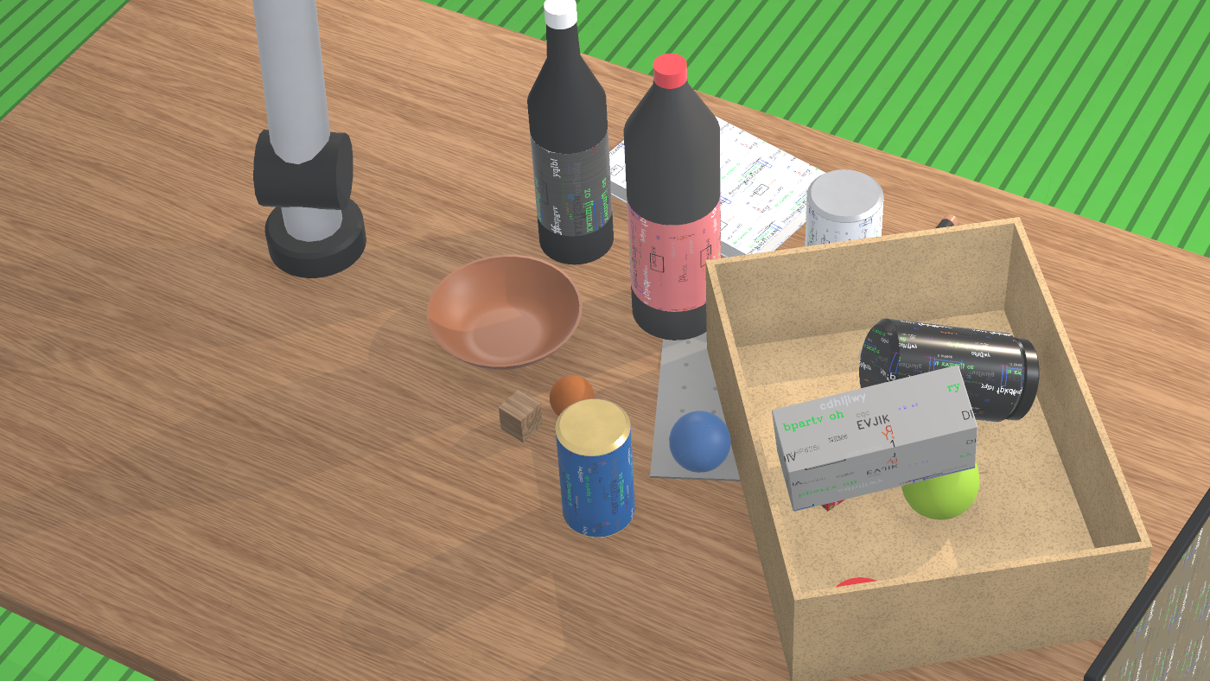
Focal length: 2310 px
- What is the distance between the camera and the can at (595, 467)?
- 6.6 ft.
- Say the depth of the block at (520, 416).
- I'd say 7.1 ft.
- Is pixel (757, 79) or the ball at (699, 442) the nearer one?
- The ball at (699, 442) is in front.
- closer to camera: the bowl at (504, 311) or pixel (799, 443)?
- Pixel (799, 443) is closest.
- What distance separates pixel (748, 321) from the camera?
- I'd estimate 7.2 ft.
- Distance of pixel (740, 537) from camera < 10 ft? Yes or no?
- Yes
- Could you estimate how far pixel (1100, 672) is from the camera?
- Depth: 4.6 ft.
